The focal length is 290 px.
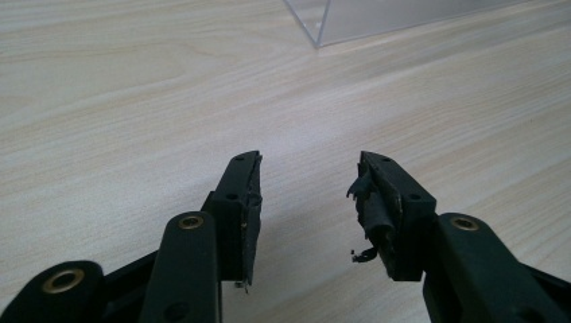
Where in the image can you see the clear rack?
(350, 20)

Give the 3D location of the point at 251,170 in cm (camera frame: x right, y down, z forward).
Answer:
(-1.0, 0.3, 9.1)

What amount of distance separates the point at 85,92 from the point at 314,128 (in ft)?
0.393

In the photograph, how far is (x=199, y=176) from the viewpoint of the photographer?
0.441ft

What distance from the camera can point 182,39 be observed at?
175mm

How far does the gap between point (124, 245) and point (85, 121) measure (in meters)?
0.067

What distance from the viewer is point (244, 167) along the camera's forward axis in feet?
0.298

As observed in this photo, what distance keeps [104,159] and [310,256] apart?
102 mm

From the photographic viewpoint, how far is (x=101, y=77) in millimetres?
154

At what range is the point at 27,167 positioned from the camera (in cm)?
12.6

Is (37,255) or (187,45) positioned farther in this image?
(187,45)

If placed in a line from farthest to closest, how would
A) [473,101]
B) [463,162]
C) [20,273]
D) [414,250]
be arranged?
[473,101] → [463,162] → [20,273] → [414,250]

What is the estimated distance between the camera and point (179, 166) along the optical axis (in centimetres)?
13.6

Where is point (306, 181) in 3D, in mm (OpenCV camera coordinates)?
(11, 10, 140)

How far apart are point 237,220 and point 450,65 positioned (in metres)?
0.191

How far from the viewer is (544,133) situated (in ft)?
0.577

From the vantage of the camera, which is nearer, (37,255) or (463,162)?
(37,255)

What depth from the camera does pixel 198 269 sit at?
0.054m
